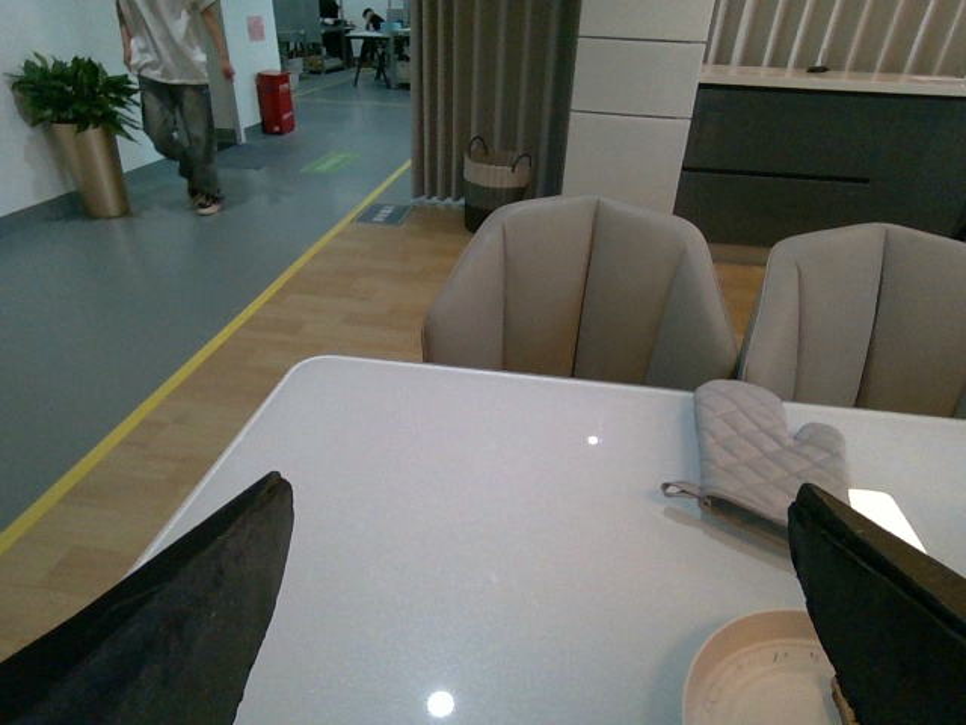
Seen from the wrist camera, the plate near (762, 671) is offset from the fingertips by 7.6 inches right.
Measured along the approach axis, the fingertips are short of the plate near (762, 671) by 7.4 inches.
To line up on the plate near (762, 671), the camera view shows the gripper should go down.
